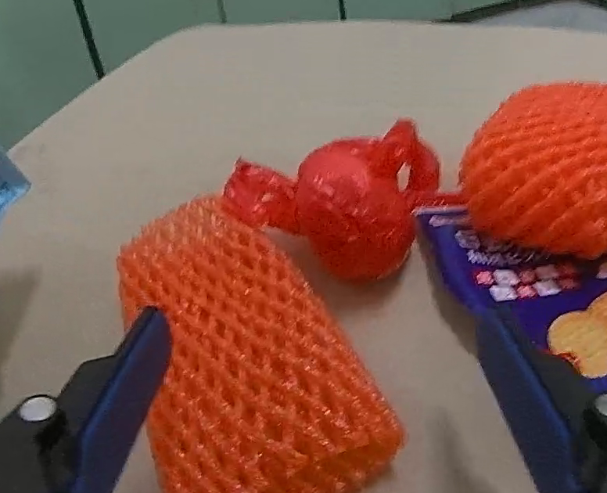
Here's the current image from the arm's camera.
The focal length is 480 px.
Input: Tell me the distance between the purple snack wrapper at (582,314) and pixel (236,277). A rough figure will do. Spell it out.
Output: One hundred eighteen millimetres.
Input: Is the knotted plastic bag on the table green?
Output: No, it's red.
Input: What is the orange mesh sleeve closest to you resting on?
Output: The orange mesh sleeve is resting on the pale tabletop.
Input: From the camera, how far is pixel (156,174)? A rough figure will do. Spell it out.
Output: Two hundred seventy-nine millimetres.
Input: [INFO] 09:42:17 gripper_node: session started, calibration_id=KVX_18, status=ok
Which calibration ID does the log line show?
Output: The calibration ID in the log line is KVX_18.
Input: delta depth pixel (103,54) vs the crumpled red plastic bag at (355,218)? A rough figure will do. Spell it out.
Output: One thousand one hundred ninety-one millimetres.
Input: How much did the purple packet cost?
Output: I can't tell its price from what I see.
